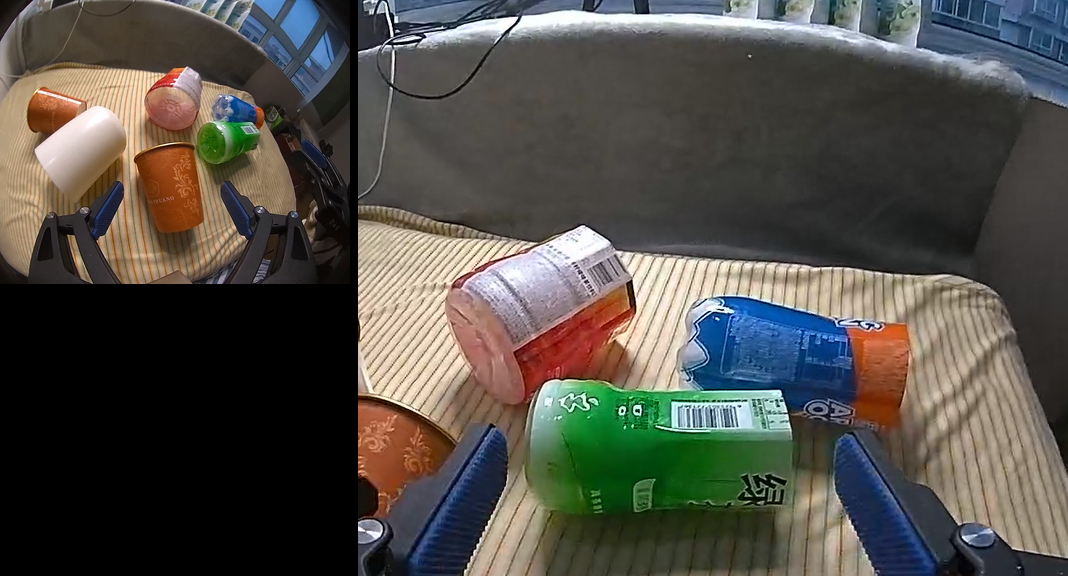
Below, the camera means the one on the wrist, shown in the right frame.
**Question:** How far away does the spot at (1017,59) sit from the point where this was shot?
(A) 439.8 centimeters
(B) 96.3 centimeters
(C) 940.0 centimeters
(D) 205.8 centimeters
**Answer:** (B) 96.3 centimeters

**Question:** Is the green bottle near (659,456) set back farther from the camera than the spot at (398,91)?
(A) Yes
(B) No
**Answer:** (B) No

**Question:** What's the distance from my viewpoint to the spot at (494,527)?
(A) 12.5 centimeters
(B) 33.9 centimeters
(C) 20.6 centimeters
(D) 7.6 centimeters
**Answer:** (C) 20.6 centimeters

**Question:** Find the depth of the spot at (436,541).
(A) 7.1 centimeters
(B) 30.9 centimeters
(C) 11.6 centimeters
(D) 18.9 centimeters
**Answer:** (A) 7.1 centimeters

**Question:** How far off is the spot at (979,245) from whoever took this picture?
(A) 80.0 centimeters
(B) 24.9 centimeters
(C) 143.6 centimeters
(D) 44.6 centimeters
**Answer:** (D) 44.6 centimeters

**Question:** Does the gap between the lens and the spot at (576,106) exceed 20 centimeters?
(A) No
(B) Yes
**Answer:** (B) Yes

